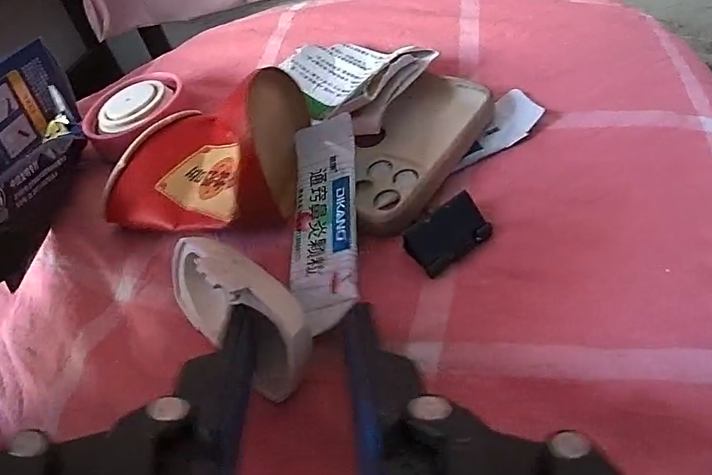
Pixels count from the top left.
Query: So which is further, the medicine box or the red paper cup?
a: the medicine box
b: the red paper cup
Result: b: the red paper cup
Query: Does the beige phone case or the white plastic shell sit farther from the camera?
a: the white plastic shell
b: the beige phone case
Result: b: the beige phone case
Query: If you stretched a string from the red paper cup near (191, 181) straight to the beige phone case near (418, 155), how long would it be?
a: 0.083 m
b: 0.054 m
Result: a: 0.083 m
